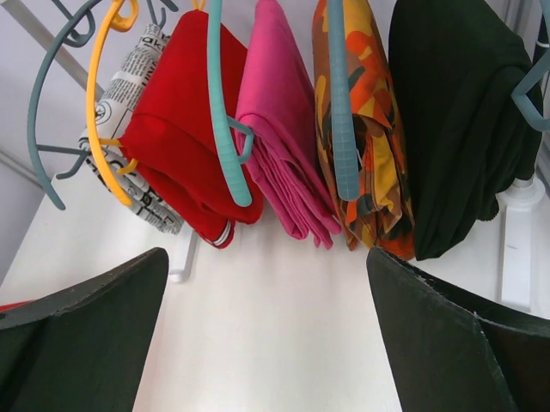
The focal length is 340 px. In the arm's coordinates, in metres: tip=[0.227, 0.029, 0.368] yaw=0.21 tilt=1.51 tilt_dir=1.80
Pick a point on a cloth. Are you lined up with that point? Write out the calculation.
Cloth: at (376, 219)
Going straight down, the gripper lands at: (367, 383)
Error right in the picture ≈ 0.051 m
Error up in the picture ≈ 0.144 m
Picture right, in the arm's axes = (cos(yaw), sin(yaw)) = (cos(0.21), sin(0.21)) = (0.978, 0.208)
Picture up, in the arm's axes = (-sin(yaw), cos(yaw)) = (-0.208, 0.978)
Move = error right × picture right + error up × picture up = 0.051 × (0.978, 0.208) + 0.144 × (-0.208, 0.978) = (0.020, 0.151) m
New position = tip + move = (0.227, 0.029) + (0.020, 0.151) = (0.247, 0.180) m
Distance to move = √(0.020² + 0.151²) = 0.152 m
Lined up (within 0.02 m)? 0.152 ≥ 0.02, so no
